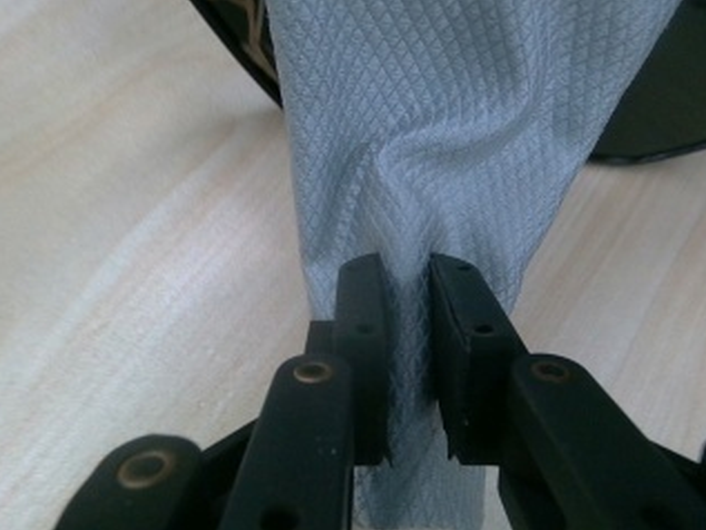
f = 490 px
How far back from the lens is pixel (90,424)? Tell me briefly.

It's roughly 0.111 metres from the lens.

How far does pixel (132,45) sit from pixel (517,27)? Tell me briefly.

I get 0.103 metres.

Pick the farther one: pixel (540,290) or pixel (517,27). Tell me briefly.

That's pixel (540,290).

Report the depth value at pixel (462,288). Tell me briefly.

That's 0.085 metres.

